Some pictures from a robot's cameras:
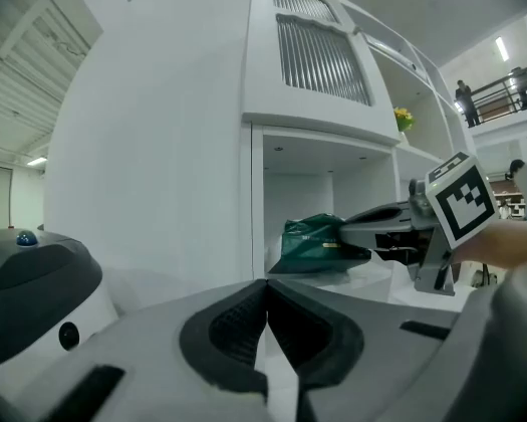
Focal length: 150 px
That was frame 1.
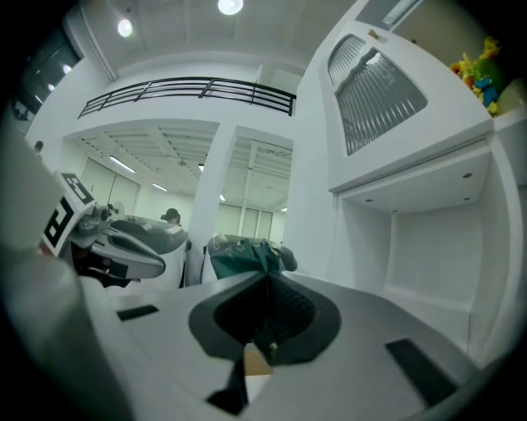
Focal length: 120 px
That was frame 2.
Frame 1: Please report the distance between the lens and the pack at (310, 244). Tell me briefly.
I'd say 19.8 cm.
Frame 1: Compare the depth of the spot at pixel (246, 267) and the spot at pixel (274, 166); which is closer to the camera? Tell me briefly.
The spot at pixel (246, 267) is nearer.
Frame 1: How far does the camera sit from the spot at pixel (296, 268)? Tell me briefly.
It's 22.2 cm away.
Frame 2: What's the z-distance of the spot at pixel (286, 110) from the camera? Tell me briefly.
Depth: 179.3 cm.
